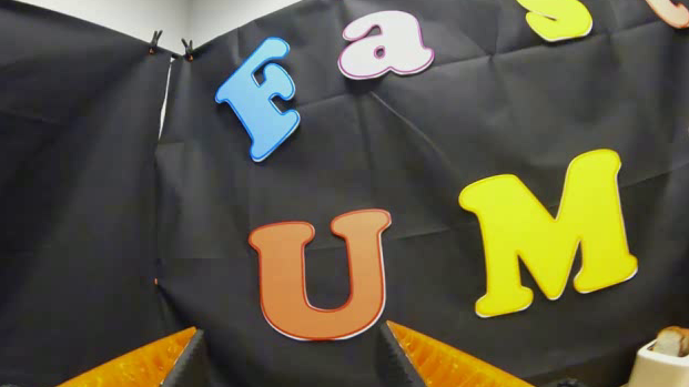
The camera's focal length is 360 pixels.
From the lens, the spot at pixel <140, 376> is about 0.087m away.
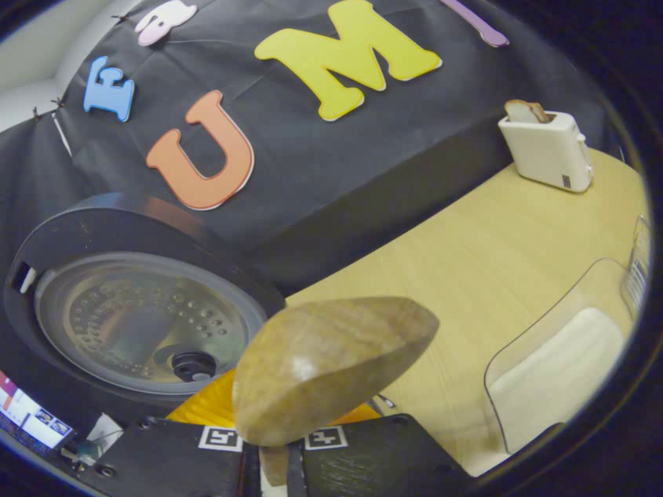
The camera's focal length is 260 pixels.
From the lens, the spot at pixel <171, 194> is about 0.675m away.
